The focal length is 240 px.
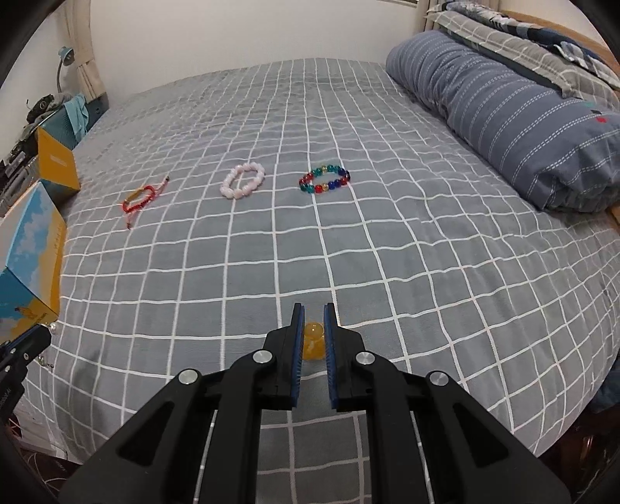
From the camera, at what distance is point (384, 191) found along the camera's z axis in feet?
0.970

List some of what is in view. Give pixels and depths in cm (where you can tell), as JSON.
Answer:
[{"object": "amber bracelet", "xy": [313, 341]}, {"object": "checked bedspread", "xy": [232, 279], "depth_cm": 21.5}]

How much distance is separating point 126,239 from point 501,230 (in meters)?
0.499

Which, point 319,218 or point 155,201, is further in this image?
point 155,201

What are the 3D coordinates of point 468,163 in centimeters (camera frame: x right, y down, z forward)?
(28.6, -16.6, 36.1)

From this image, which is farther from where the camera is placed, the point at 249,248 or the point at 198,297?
the point at 249,248

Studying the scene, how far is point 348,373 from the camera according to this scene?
70 mm

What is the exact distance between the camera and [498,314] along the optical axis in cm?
18.5

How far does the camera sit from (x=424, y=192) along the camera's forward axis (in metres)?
0.293

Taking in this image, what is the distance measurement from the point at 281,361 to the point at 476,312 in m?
0.206

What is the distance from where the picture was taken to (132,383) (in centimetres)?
13.8

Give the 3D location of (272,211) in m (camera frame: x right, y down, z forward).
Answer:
(-0.051, -0.047, 0.271)

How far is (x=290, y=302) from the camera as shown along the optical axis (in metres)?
0.203

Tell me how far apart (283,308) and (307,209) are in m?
0.124

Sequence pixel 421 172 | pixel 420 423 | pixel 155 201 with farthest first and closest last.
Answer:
pixel 421 172 → pixel 155 201 → pixel 420 423

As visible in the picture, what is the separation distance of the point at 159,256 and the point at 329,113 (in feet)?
1.618

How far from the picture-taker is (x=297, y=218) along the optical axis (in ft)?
0.870

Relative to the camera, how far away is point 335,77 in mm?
724
